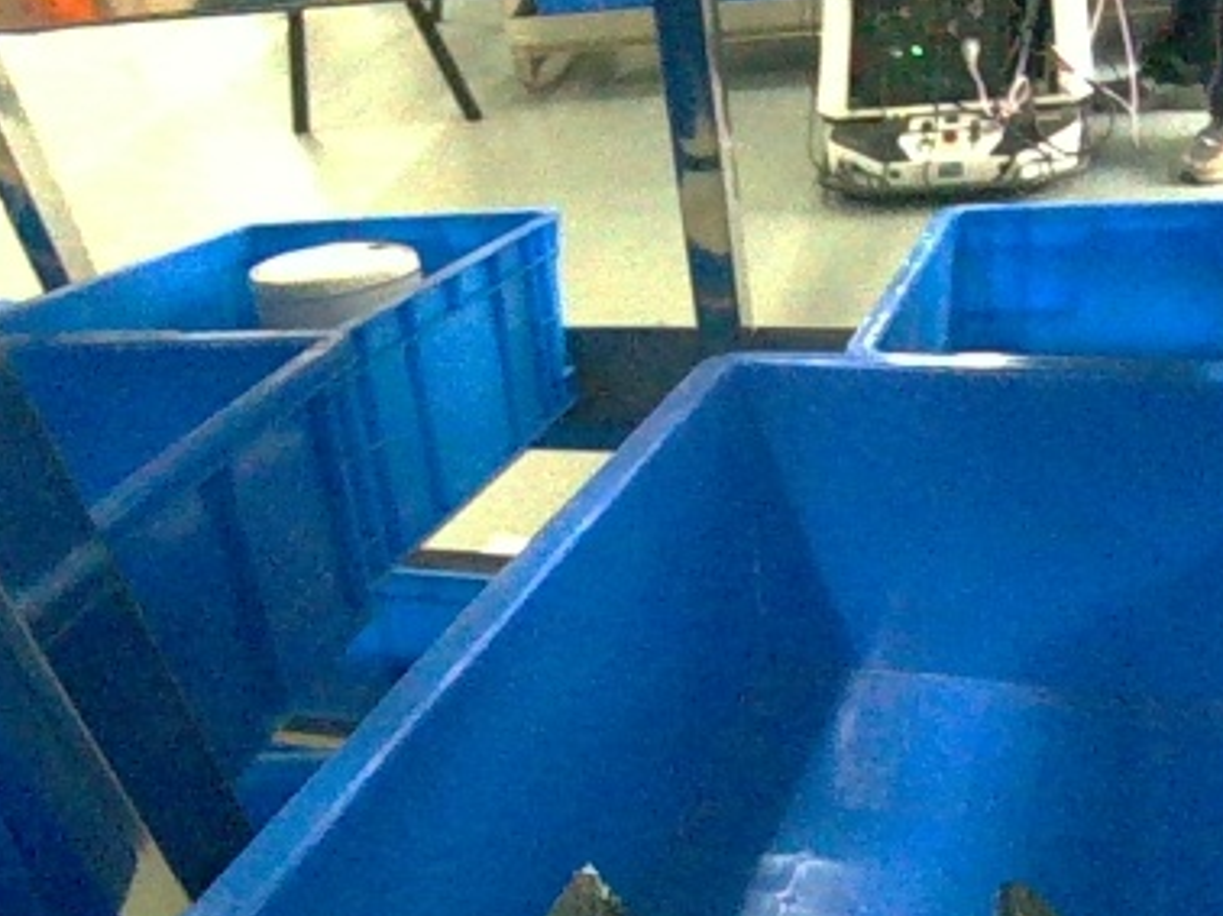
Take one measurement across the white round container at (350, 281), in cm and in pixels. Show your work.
Actual size: about 13.3 cm
Edges: (257, 301), (419, 268)
Size in pixels = sqrt((419 - 257)^2 + (301 - 268)^2) = 165 px
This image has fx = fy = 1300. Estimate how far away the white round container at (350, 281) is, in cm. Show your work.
Distance = focal length * actual size / size in pixels = 1300 * 13.3 / 165 = 104.8 cm
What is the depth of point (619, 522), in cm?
50.1
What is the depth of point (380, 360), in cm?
81.5
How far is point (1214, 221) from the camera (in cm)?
93.7
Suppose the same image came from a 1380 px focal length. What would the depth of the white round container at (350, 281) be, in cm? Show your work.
Distance = focal length * actual size / size in pixels = 1380 * 13.3 / 165 = 111.2 cm
